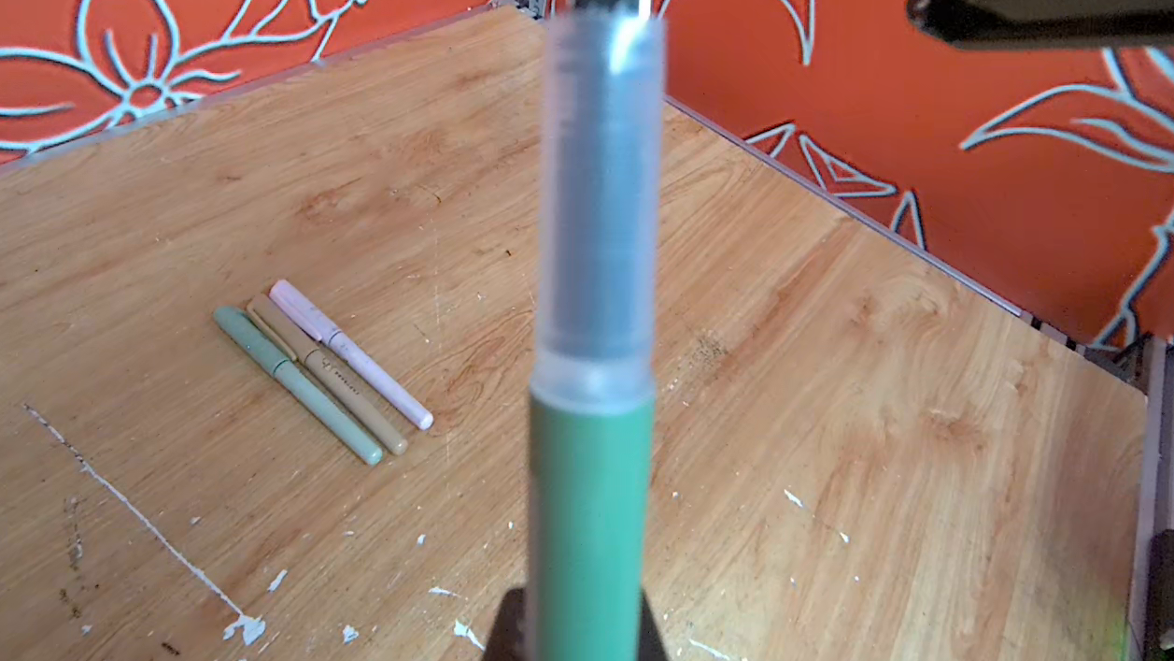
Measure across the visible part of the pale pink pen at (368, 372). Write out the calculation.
Actual size ≈ 13.5 cm
Edges: (273, 285), (429, 427)
Apparent size = sqrt((429 - 273)^2 + (427 - 285)^2) = 211 px
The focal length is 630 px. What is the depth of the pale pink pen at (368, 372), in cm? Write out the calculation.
Distance from the camera = focal length * actual size / apparent size = 630 * 13.5 / 211 = 40.3 cm
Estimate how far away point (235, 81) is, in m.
0.579
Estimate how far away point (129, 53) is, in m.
0.499
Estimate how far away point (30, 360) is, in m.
0.353
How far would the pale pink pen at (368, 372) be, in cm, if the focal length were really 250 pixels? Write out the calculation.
Distance from the camera = focal length * actual size / apparent size = 250 * 13.5 / 211 = 16.0 cm
